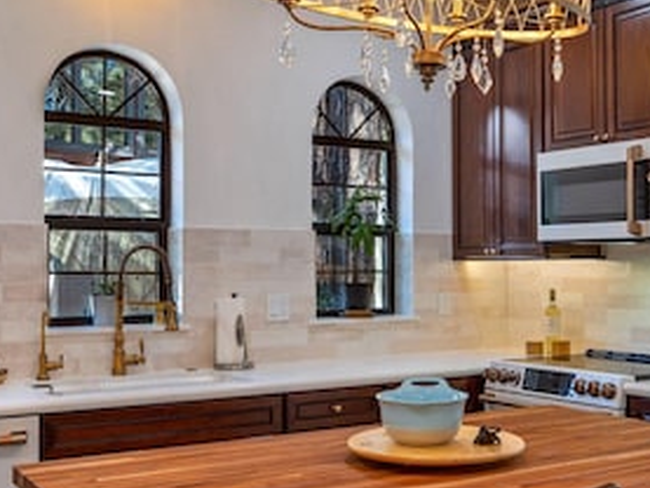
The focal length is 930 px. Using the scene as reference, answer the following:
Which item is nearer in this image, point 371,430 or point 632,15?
point 371,430

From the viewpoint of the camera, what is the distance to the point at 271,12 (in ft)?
14.2

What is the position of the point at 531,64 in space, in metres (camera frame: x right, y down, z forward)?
(0.97, -0.84, 4.31)

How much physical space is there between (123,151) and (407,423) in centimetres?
244

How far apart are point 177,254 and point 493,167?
1.60 meters

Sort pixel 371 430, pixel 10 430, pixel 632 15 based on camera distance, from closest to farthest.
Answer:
1. pixel 371 430
2. pixel 10 430
3. pixel 632 15

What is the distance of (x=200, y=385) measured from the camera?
11.6 ft

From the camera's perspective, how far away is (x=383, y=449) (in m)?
2.12

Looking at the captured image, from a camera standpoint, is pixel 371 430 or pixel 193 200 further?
pixel 193 200

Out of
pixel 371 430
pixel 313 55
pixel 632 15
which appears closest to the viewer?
pixel 371 430

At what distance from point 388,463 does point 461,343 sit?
281 centimetres

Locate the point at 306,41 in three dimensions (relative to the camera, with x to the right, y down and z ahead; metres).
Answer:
(-0.08, -0.96, 4.42)

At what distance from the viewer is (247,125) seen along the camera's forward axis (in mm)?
4257

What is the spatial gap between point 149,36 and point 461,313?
2.08 m

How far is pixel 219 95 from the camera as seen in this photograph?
13.8 ft

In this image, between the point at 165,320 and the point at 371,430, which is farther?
the point at 165,320

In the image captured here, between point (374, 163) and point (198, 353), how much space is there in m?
1.37

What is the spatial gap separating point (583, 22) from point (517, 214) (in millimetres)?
2062

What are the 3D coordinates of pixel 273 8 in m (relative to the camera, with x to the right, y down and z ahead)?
(-0.23, -1.08, 4.32)

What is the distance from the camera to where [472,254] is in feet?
15.4

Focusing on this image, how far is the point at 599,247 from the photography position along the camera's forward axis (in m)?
4.46

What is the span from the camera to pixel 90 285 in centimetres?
404

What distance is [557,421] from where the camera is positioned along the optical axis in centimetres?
268
